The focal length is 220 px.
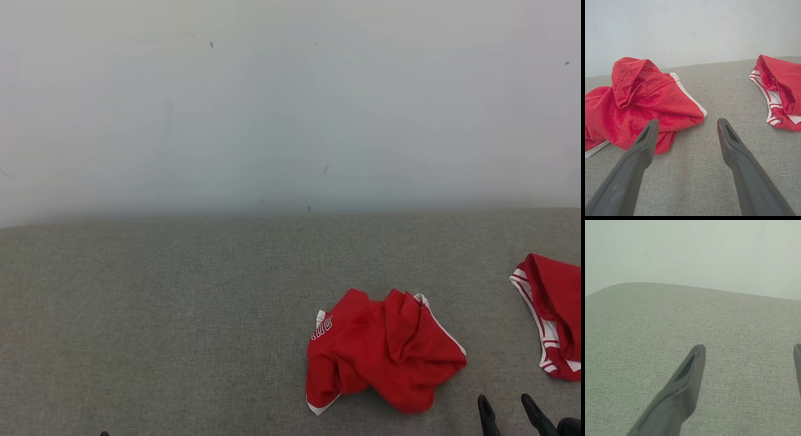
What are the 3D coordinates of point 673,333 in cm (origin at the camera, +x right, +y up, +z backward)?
(-2.6, -0.8, -33.3)

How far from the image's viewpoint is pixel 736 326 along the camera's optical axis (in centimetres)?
34.2

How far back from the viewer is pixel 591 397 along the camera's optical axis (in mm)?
245

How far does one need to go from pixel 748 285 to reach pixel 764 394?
488mm

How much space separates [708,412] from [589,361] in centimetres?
16.0

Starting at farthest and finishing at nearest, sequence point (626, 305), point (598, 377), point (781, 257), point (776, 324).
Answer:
point (781, 257) > point (626, 305) > point (776, 324) > point (598, 377)

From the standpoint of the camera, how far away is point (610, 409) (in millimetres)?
231

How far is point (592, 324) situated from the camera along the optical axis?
0.375 meters

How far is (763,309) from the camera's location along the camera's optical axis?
401 millimetres

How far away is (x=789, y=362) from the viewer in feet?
0.857

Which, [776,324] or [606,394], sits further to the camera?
[776,324]

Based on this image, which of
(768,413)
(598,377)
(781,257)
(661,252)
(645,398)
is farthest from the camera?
(661,252)

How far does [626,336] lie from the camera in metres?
0.333

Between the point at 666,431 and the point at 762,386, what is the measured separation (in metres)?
0.189

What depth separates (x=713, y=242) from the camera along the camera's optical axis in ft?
2.073

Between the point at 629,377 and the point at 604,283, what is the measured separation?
0.577 m

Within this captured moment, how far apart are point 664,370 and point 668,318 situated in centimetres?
12.4

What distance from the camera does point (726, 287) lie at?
677mm

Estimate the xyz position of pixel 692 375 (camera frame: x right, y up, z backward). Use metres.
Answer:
(0.000, -0.019, -0.090)

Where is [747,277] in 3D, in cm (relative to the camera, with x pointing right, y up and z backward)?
(16.3, 15.1, -64.8)

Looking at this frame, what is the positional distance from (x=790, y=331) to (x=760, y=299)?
145mm

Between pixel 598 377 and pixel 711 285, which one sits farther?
pixel 711 285

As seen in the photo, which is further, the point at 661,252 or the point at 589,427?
the point at 661,252
